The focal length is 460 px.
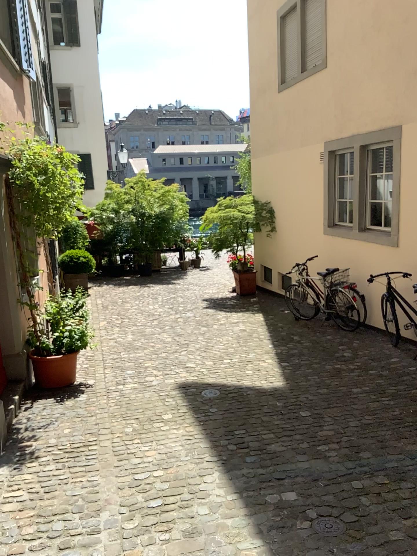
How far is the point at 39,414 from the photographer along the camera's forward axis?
13.8ft

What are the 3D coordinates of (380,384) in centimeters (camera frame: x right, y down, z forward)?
(171, 108, 464)

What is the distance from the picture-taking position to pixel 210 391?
4.62m

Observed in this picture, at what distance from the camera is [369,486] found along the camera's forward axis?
2.96m

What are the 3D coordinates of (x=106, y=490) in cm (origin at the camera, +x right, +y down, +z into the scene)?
(-68, 141, 305)

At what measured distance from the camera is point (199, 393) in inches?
180

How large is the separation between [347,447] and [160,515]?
4.94 feet

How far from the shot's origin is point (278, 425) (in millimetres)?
3869

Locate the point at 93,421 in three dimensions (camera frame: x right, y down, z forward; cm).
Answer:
(-101, 126, 403)

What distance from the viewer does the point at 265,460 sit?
334 cm

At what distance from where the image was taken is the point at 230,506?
112 inches

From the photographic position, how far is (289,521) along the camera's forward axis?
8.75 feet

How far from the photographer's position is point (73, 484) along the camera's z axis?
10.3 ft

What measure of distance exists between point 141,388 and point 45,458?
4.41 feet
